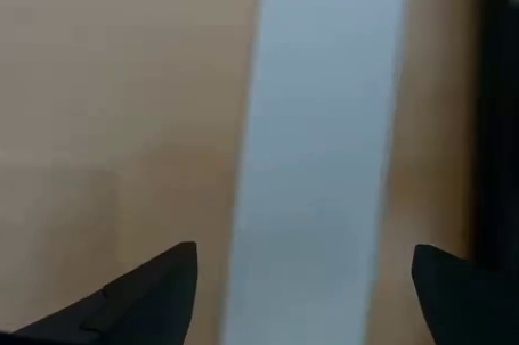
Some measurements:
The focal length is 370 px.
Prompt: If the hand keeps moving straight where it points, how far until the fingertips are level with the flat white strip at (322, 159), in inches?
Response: About 1.1in.

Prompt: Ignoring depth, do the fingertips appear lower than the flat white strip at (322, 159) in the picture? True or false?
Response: True.

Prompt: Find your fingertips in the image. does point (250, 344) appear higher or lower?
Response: Lower.

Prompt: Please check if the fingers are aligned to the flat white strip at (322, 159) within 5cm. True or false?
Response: True.

